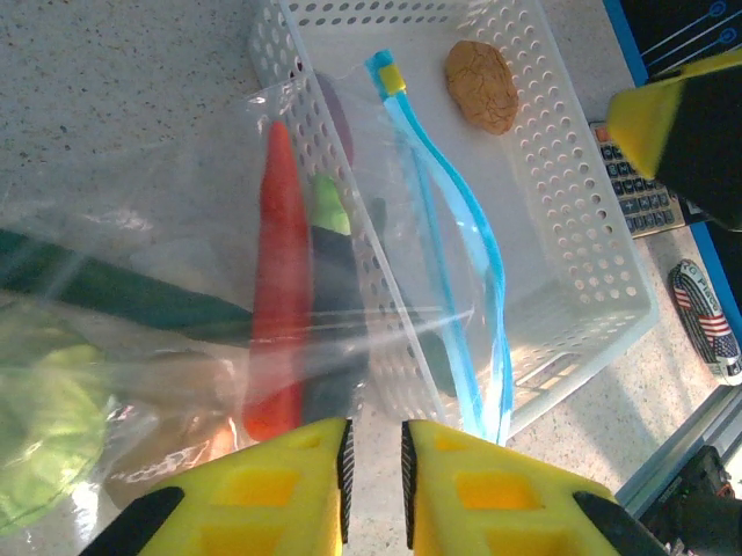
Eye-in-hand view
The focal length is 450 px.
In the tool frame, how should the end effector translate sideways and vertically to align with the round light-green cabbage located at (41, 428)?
The sideways and vertical offset from the gripper's axis to the round light-green cabbage located at (41, 428) is 5.7 inches to the left and 2.9 inches down.
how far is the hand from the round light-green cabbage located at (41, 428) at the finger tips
The round light-green cabbage located at (41, 428) lies roughly 7.0 inches from the fingertips.
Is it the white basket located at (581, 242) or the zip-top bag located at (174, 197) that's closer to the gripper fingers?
For the white basket located at (581, 242) versus the zip-top bag located at (174, 197), the item nearer the tool tip is the zip-top bag.
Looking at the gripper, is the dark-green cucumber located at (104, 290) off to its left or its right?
The dark-green cucumber located at (104, 290) is positioned to the gripper's left.
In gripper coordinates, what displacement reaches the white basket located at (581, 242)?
In the gripper's own frame, the offset from the fingertips to the white basket located at (581, 242) is 7.5 inches to the right, 3.6 inches down and 13.0 inches forward.
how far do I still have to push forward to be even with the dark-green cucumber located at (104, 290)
The fingertips would draw even with the dark-green cucumber located at (104, 290) after a forward move of 6.3 inches.
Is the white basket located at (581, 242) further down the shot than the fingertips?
No.
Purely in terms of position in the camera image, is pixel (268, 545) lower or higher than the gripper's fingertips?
Pixel (268, 545) is lower in the camera image.
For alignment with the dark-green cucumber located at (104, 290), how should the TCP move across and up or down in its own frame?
To center the dark-green cucumber located at (104, 290) on the tool axis, the gripper moves 6.3 inches to the left and 2.1 inches down.
